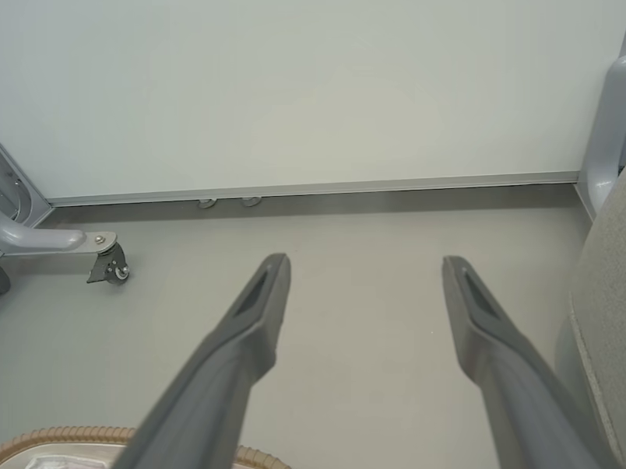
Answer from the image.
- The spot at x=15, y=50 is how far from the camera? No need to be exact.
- 22 inches
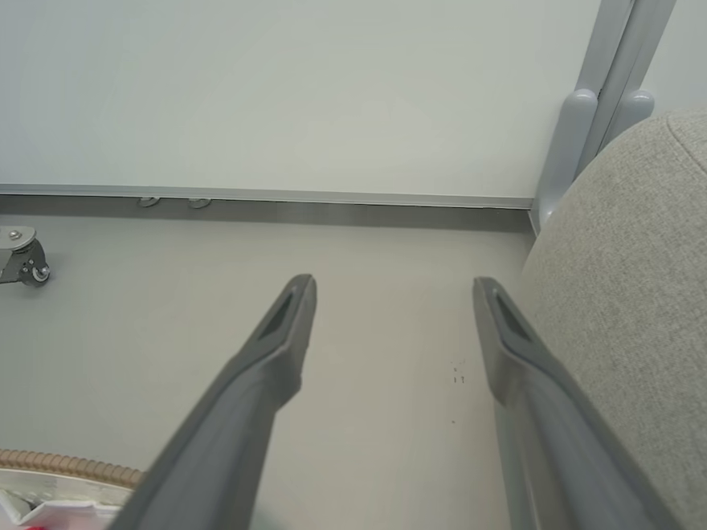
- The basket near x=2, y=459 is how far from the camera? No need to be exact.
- 11 inches
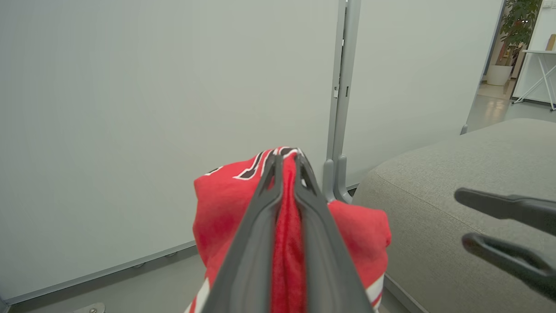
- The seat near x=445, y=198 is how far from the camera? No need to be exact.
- 17 inches
